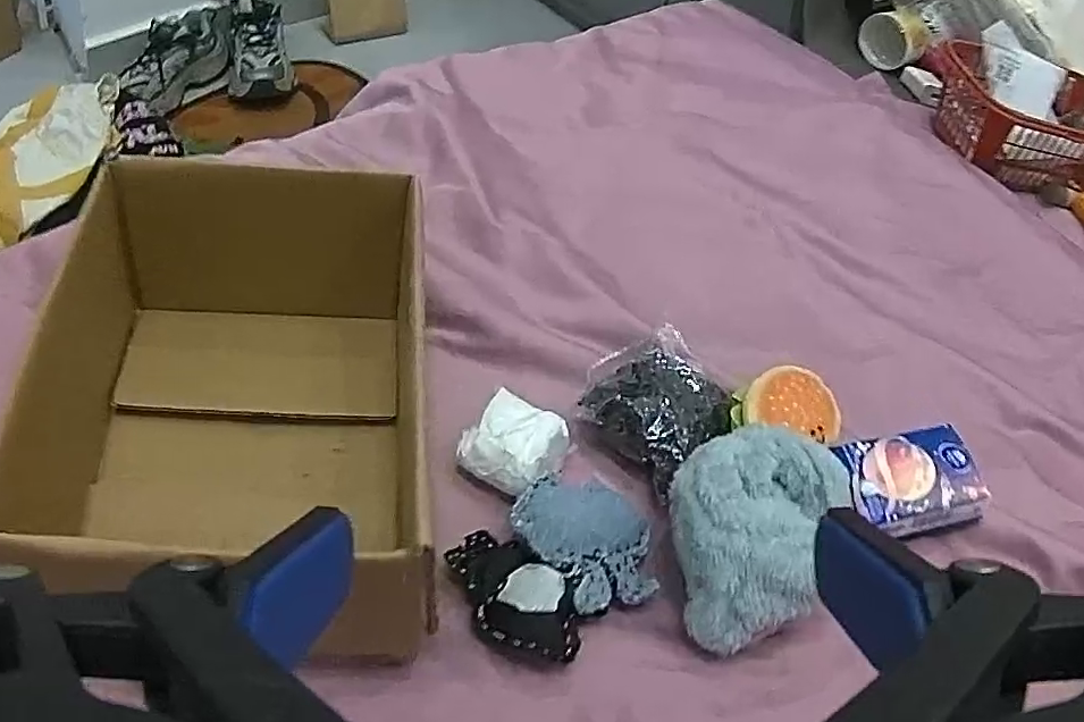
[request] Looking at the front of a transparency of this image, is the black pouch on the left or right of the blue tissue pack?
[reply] left
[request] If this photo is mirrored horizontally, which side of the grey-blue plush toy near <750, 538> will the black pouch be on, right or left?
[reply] right
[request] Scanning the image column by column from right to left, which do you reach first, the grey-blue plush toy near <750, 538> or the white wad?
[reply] the grey-blue plush toy
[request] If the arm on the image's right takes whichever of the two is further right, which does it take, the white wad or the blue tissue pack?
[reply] the blue tissue pack
